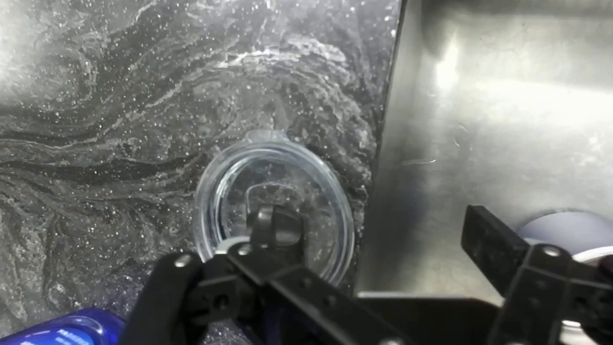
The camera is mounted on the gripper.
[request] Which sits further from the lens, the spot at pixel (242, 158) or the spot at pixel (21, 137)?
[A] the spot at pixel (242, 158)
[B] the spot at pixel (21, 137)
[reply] [B] the spot at pixel (21, 137)
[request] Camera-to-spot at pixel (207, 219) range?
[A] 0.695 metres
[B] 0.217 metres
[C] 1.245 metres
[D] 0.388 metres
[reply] [B] 0.217 metres
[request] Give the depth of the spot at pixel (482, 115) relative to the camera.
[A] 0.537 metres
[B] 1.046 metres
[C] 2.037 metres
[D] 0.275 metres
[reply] [D] 0.275 metres
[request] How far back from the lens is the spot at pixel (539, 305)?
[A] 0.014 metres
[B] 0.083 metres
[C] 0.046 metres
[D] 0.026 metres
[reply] [B] 0.083 metres
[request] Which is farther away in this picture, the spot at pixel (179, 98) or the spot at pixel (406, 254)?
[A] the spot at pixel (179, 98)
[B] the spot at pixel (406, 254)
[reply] [B] the spot at pixel (406, 254)
